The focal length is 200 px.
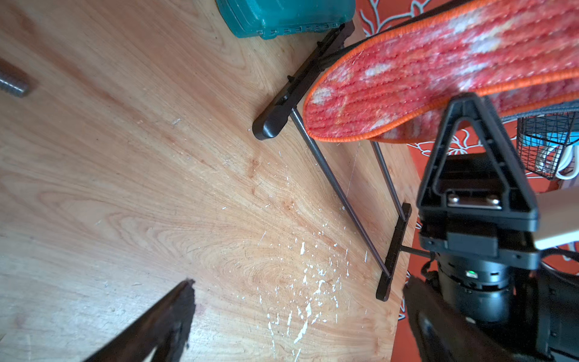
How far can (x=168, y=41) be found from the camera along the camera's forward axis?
0.660ft

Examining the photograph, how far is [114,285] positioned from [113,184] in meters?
0.084

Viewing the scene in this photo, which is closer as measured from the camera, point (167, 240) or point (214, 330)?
point (167, 240)

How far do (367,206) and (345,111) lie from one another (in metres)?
0.362

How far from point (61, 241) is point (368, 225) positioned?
533 mm

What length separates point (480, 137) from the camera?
14.4 cm

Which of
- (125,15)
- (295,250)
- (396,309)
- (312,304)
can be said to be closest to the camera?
(125,15)

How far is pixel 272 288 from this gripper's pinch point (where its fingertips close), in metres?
0.238

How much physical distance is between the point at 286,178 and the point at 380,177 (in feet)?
1.183

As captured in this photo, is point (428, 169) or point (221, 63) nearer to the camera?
point (428, 169)

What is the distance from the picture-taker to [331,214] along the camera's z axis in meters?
0.408

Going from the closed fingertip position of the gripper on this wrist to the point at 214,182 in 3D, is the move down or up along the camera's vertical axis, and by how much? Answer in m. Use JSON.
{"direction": "up", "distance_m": 0.043}

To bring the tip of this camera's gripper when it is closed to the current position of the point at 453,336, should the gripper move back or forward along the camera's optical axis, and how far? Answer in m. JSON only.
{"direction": "back", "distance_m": 0.031}

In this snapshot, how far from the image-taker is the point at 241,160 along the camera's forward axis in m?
0.262

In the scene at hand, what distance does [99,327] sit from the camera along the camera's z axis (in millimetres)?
173

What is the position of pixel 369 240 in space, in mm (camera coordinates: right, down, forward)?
(184, 149, 490)

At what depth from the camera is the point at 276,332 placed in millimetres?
314

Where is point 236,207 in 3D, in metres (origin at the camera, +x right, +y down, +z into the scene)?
(-0.072, 0.039, 0.260)

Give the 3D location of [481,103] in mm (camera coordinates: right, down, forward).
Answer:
(133, -47, 143)

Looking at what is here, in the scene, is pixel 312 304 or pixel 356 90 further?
pixel 312 304

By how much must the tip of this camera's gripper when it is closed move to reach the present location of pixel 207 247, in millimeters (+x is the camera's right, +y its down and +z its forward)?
(-99, 28, 139)

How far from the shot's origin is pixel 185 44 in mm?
211

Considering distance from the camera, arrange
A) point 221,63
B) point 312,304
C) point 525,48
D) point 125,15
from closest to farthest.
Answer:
point 525,48
point 125,15
point 221,63
point 312,304

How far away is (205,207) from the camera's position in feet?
0.760

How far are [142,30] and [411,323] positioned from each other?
28.3 cm

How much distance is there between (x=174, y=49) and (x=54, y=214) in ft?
0.547

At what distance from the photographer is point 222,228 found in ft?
0.809
